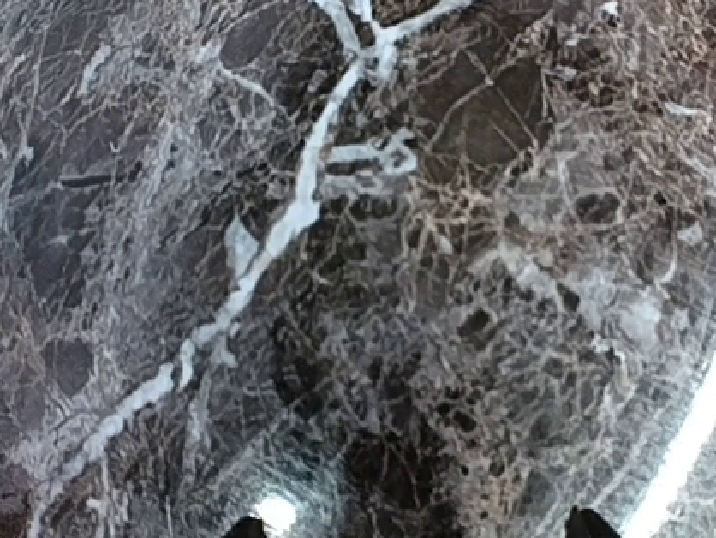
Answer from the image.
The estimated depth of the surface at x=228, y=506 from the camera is 13.9 cm.
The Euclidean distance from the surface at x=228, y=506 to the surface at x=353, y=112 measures 10.2 cm.
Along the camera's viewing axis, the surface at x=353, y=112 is 13.6 cm out.
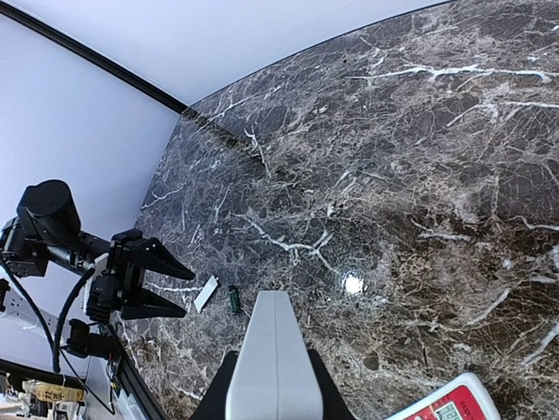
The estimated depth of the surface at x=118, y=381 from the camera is 57.0 cm.
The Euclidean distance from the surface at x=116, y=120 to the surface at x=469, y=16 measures 94.5 cm.
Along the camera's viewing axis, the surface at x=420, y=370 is 19.7 cm out.
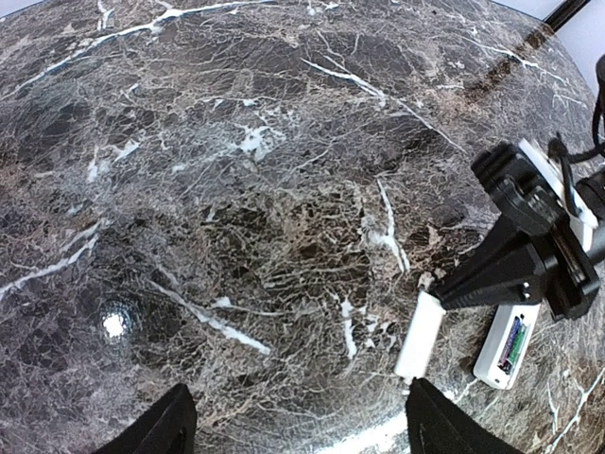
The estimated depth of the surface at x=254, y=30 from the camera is 25.3 cm.
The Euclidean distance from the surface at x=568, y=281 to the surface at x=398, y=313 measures 12.0 cm.
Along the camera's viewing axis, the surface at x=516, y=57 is 35.5 cm out.
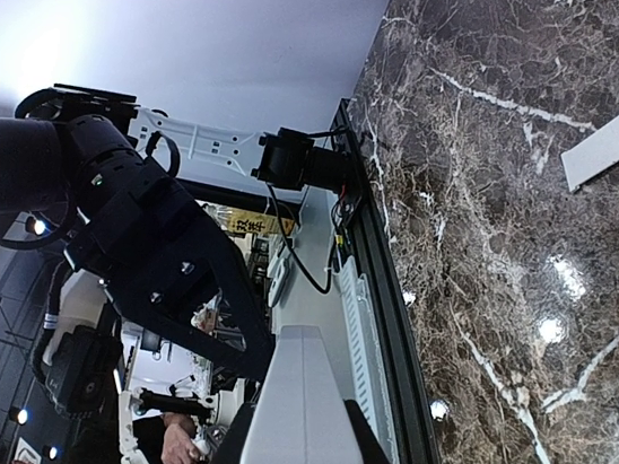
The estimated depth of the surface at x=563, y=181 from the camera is 20.4 cm.
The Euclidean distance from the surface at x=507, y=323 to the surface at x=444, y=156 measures 17.8 cm.
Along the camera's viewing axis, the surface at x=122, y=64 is 64.8 cm out.
